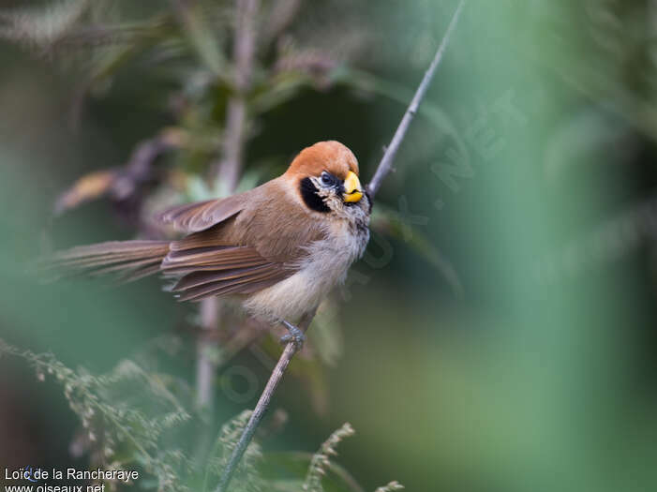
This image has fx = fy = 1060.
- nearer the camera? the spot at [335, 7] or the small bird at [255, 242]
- the small bird at [255, 242]
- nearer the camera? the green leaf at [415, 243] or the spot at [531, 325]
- the spot at [531, 325]
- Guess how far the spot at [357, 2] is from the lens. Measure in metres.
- 0.544 m
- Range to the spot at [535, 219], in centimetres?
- 31.7 cm
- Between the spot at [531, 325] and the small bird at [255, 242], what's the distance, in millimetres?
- 192 mm
